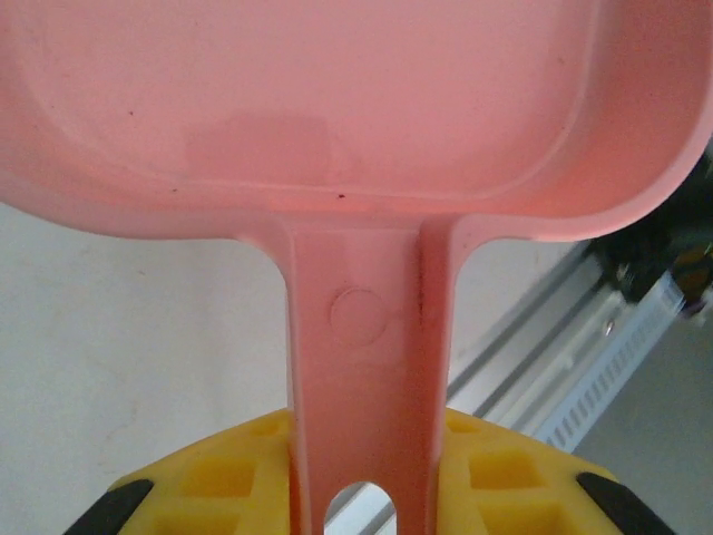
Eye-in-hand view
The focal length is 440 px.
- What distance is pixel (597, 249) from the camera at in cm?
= 38.4
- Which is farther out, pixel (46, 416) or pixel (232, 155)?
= pixel (46, 416)
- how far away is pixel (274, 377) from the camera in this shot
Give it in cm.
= 25.8
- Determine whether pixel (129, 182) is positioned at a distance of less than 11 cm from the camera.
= yes
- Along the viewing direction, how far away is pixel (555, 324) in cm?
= 35.4
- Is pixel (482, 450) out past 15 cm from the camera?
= no
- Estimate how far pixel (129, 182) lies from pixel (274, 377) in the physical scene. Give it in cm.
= 19.4
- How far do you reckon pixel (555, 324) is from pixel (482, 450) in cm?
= 31.4
